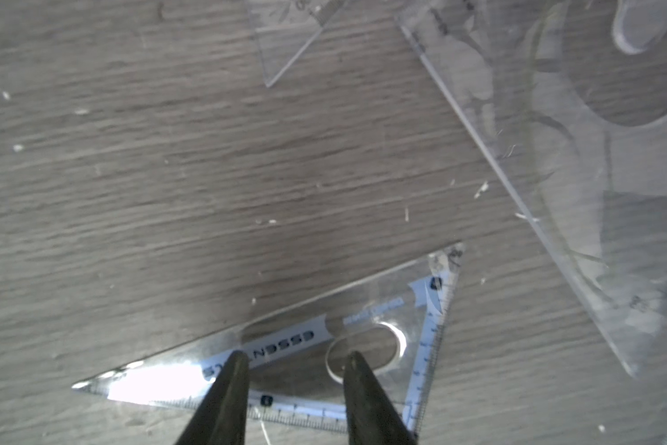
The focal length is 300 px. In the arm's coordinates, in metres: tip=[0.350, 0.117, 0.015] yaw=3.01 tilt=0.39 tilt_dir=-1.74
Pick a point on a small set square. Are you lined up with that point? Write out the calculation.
Small set square: at (294, 336)
Where the gripper would land: (306, 356)
Offset right in the picture ≈ -0.004 m
Offset up in the picture ≈ 0.007 m
Picture right, in the arm's axes = (cos(yaw), sin(yaw)) = (cos(3.01), sin(3.01)) = (-0.991, 0.131)
Picture up, in the arm's axes = (-sin(yaw), cos(yaw)) = (-0.131, -0.991)
Move = offset right * picture right + offset up * picture up = -0.004 * (-0.991, 0.131) + 0.007 * (-0.131, -0.991) = (0.003, -0.007) m
New position = tip + move = (0.350, 0.117) + (0.003, -0.007) = (0.353, 0.110) m
Length of the move = sqrt(0.003^2 + (-0.007)^2) = 0.008 m
Lined up (within 0.02 m)? 0.008 < 0.02, so yes
